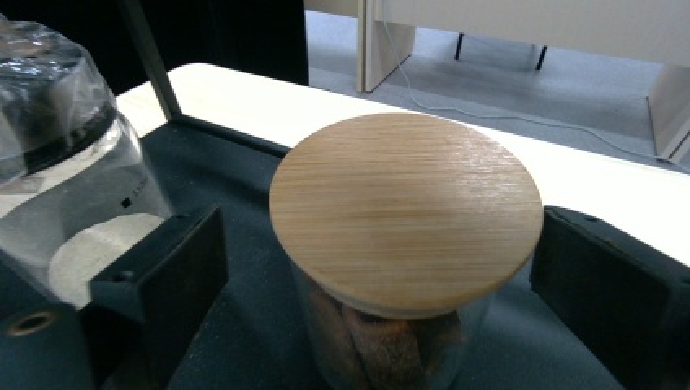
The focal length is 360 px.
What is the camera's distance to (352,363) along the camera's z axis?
0.346ft

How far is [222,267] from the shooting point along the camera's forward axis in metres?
0.094

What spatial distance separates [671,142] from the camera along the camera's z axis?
1233 mm

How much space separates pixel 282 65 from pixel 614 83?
64.30 inches

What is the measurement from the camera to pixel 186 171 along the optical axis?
0.235 meters

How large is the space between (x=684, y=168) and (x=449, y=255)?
167.7 cm

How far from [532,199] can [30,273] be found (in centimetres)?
16.7

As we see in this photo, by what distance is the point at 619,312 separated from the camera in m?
0.071

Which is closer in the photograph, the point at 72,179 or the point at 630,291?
the point at 630,291

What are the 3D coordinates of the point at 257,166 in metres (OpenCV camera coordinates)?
(-0.058, -0.019, 0.237)

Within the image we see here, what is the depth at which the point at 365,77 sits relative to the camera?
161.8 centimetres

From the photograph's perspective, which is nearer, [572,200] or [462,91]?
[572,200]

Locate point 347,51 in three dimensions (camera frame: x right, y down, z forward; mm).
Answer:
(17, -827, 2023)

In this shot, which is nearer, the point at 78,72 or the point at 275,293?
the point at 78,72

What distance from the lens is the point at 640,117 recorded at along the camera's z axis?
4.948 ft

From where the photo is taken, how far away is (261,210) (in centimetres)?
20.7

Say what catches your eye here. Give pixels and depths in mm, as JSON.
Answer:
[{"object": "jar", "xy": [404, 244], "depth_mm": 77}, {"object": "wooden lid", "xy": [404, 208], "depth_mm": 84}]

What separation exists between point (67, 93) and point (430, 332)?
11.9cm
